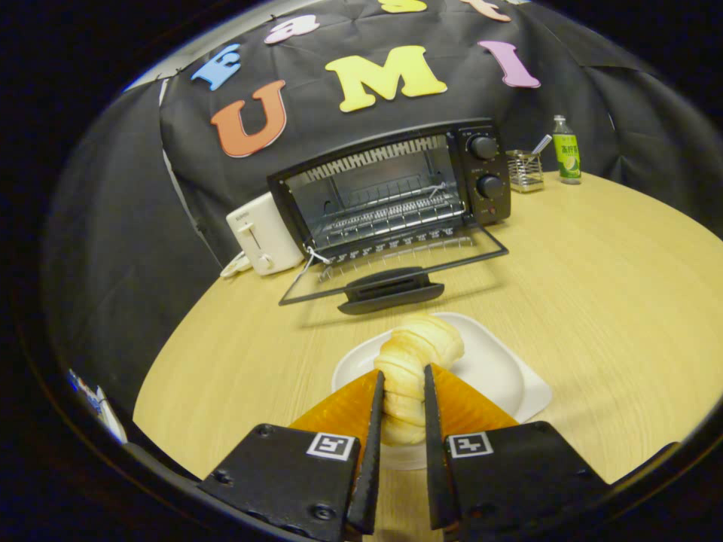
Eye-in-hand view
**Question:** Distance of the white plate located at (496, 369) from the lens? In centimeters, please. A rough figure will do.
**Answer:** 14 centimeters from the camera.

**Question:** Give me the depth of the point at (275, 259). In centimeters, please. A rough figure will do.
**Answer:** I'd say 45 centimeters.

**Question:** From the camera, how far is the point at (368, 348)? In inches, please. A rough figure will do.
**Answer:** Roughly 8 inches.

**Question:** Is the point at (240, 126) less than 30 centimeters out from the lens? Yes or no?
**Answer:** No

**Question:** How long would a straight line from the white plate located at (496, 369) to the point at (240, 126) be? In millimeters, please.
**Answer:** Looks like 999 millimeters.

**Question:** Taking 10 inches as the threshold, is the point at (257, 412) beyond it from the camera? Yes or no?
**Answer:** No

